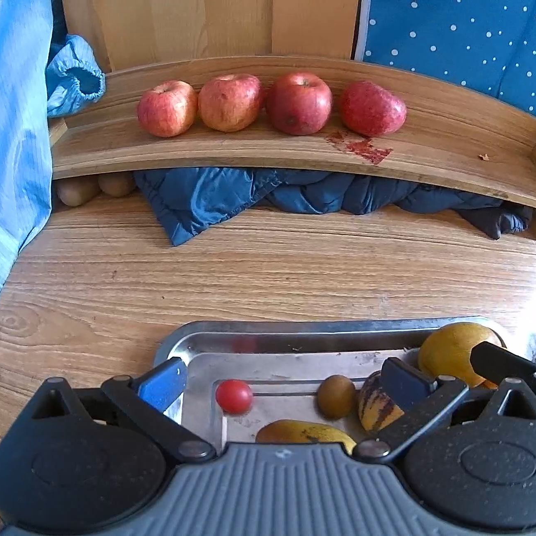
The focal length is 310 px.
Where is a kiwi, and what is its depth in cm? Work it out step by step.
Pixel: (336, 396)
Edge pixels: (315, 397), (356, 397)
Size in pixels = 356 - 315 = 41 px
True size ≈ 2.8 cm
Depth = focal length * true size / size in pixels = 310 * 2.8 / 41 = 21.2 cm
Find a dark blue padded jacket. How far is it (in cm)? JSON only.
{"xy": [282, 193], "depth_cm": 30.2}
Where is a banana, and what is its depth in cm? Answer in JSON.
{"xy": [306, 432], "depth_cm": 16.0}
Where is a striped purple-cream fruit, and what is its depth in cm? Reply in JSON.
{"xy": [377, 402], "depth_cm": 17.2}
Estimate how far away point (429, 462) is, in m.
0.052
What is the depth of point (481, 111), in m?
0.279
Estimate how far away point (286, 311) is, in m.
0.253
